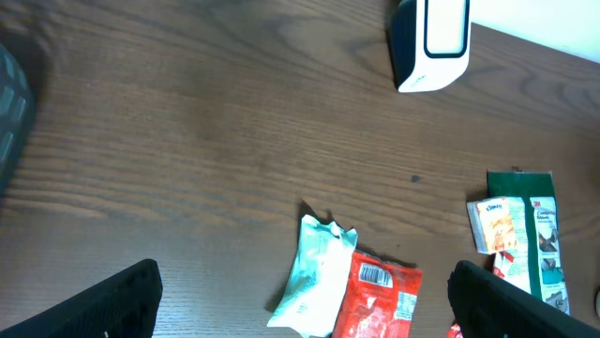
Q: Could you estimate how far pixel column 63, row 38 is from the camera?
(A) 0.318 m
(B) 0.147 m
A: A
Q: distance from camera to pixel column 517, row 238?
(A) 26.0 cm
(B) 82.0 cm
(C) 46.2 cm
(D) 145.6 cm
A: C
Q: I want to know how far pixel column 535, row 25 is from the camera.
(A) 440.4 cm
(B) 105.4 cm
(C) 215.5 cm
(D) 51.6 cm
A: D
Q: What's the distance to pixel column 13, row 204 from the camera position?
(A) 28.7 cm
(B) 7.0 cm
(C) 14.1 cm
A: A
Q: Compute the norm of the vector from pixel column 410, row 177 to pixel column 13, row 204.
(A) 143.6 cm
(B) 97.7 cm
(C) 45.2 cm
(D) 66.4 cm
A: C
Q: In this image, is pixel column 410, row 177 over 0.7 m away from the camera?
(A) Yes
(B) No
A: B
